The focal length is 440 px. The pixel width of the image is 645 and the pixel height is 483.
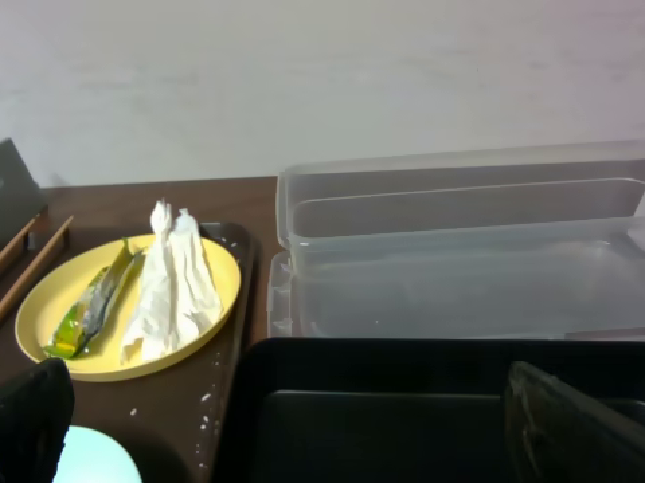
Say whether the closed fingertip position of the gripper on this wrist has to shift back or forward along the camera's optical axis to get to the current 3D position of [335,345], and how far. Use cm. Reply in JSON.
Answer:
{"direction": "forward", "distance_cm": 17.2}

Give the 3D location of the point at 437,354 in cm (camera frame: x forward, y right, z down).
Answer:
(26.9, 6.8, 6.8)

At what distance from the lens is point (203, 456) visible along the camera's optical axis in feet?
0.820

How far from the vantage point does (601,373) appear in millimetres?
272

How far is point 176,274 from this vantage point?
370mm

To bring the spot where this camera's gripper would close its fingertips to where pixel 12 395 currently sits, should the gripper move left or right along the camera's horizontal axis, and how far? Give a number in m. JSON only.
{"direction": "left", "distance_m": 0.045}

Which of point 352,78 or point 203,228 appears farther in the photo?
point 352,78

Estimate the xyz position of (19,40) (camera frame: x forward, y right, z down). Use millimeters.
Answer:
(503, -376, -250)

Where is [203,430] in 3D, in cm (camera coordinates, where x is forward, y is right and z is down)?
(26.6, -7.4, 11.8)

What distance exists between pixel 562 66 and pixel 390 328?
1.360ft

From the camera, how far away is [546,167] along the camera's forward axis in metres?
0.389

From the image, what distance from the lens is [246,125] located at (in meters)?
0.565

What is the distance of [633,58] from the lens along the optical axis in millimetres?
537

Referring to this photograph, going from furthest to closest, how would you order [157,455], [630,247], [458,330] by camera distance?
[630,247]
[458,330]
[157,455]

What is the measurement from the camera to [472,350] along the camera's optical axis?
0.875ft

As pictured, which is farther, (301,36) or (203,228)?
(301,36)

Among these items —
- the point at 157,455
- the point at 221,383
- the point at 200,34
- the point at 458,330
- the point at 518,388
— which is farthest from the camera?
the point at 200,34

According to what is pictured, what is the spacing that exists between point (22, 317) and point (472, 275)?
0.353 metres

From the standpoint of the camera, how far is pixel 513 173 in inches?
15.32

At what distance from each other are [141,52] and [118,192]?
185mm

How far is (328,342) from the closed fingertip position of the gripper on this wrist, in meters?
0.174

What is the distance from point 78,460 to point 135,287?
18.1cm

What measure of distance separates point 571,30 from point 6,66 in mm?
686

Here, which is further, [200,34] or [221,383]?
[200,34]

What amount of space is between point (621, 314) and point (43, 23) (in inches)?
26.01

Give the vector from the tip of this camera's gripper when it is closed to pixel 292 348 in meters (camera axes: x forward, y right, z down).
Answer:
(0.173, -0.010, 0.031)

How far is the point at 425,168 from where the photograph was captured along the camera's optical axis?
37.9 centimetres
